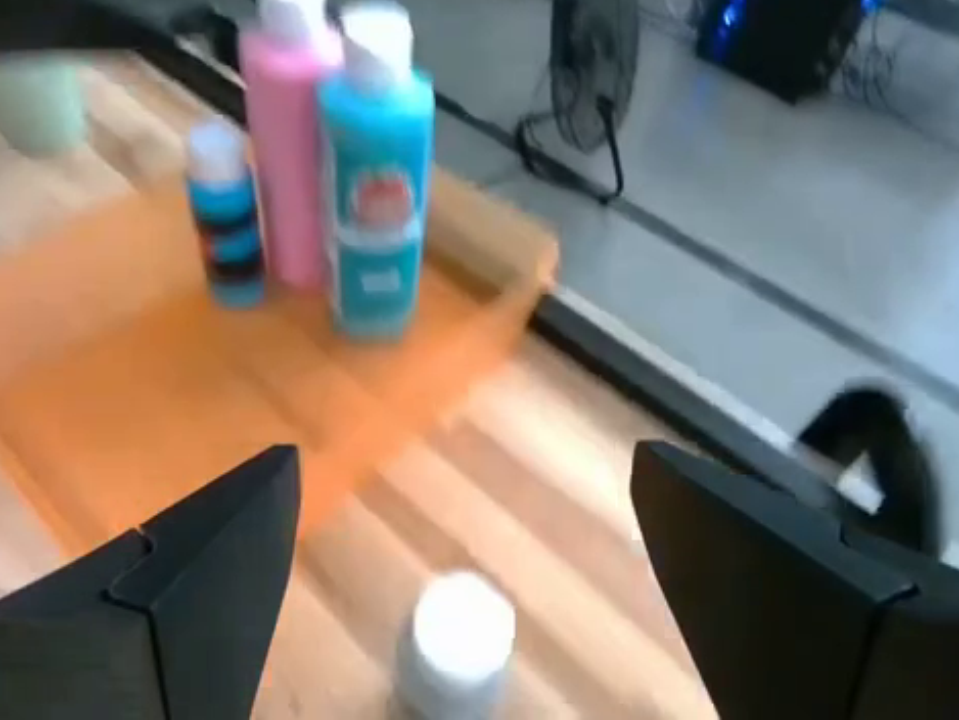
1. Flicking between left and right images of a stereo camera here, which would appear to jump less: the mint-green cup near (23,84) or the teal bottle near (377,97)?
The mint-green cup
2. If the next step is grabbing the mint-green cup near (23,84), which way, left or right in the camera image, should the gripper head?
Left
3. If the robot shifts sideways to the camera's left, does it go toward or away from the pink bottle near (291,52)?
Toward
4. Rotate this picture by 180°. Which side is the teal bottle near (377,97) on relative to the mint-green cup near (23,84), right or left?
Left
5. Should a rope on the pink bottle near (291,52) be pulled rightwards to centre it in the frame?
Yes
